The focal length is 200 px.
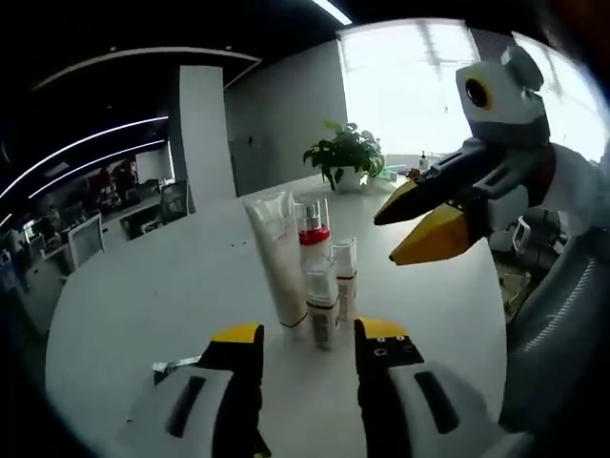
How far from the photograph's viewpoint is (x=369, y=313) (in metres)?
0.260

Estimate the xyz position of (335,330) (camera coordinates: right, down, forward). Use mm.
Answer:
(29, 111, 200)

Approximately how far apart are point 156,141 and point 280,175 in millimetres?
4013

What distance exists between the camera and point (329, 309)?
0.181 m

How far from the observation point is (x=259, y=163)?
3212 mm

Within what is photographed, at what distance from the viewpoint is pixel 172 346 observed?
0.207m

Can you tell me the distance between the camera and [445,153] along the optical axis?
1735 millimetres

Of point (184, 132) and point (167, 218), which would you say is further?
point (184, 132)

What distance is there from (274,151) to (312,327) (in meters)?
3.119

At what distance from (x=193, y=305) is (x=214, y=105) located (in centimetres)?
298.4

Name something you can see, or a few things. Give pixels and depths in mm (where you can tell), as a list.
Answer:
- potted plant (347, 153): 847 mm
- small bottle (345, 268): 216 mm
- clear-capped bottle (322, 302)
- red collar (314, 236): 222 mm
- white table (143, 286): 343 mm
- sachet (164, 365): 172 mm

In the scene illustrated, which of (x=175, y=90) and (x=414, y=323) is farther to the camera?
(x=175, y=90)

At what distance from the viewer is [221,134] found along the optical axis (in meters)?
2.492

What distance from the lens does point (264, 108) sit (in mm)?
2794

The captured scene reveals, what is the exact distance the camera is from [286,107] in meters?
2.583

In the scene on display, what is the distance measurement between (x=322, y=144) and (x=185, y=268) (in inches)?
29.92

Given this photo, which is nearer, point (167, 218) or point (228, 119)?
point (167, 218)

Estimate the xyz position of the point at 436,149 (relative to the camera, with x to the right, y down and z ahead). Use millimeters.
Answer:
(1405, -882, 1787)
